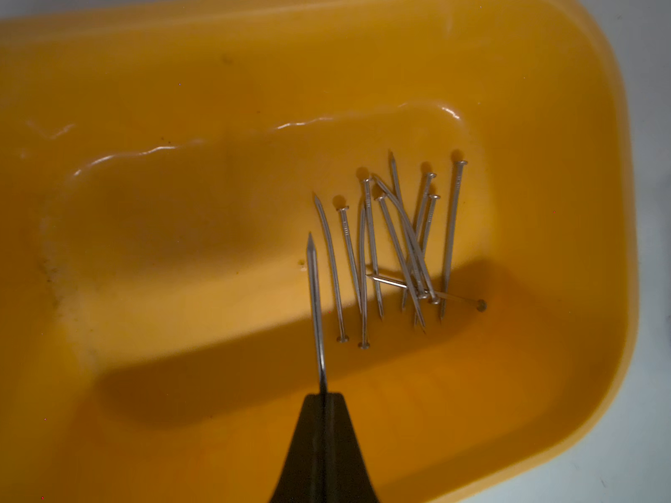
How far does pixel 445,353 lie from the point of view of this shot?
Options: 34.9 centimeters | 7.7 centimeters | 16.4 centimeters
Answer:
16.4 centimeters
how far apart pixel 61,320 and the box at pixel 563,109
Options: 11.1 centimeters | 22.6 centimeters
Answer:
22.6 centimeters
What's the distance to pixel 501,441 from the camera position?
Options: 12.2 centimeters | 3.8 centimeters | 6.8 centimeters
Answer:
12.2 centimeters
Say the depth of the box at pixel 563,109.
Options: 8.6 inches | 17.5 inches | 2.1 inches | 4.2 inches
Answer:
4.2 inches
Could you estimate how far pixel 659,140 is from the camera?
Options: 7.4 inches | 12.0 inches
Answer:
7.4 inches
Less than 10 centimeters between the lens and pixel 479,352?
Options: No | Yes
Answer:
No
